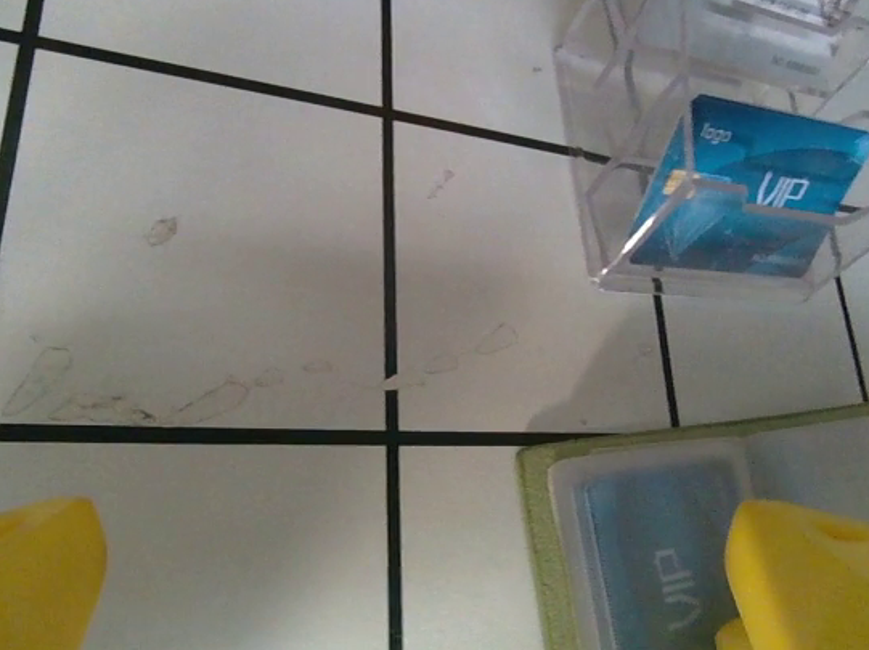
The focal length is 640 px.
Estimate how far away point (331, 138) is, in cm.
18.9
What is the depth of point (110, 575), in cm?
13.8
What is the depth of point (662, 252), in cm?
20.8
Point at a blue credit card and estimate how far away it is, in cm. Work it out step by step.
Position in the image: (795, 161)
Opposite edges: (738, 271), (773, 111)
Apparent size = sqrt((773 - 738)**2 + (271 - 111)**2) = 164 px
Actual size ~ 5.4 cm
Depth = focal length * actual size / apparent size = 640 * 5.4 / 164 = 21.1 cm
